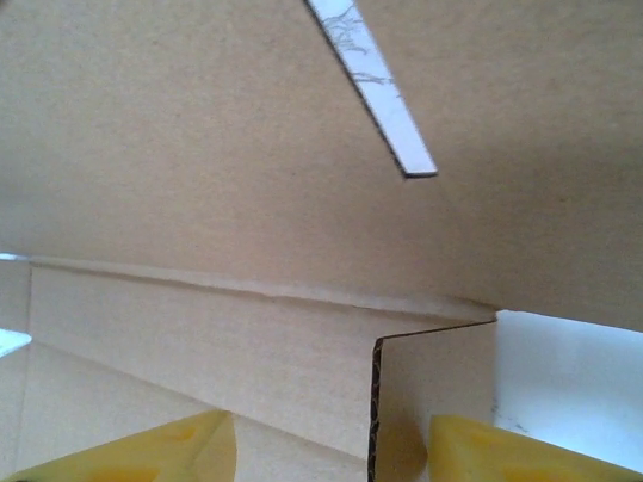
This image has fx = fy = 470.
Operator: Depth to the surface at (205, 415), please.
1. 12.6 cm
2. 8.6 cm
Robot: 2. 8.6 cm
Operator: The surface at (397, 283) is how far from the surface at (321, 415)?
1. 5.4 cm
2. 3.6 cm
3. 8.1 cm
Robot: 1. 5.4 cm
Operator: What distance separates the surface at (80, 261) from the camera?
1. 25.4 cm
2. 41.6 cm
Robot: 1. 25.4 cm
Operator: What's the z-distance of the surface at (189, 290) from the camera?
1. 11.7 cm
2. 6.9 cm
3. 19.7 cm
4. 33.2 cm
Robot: 3. 19.7 cm
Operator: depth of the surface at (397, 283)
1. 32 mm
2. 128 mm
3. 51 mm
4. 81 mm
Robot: 2. 128 mm
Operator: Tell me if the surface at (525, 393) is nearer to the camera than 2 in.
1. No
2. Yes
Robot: 1. No
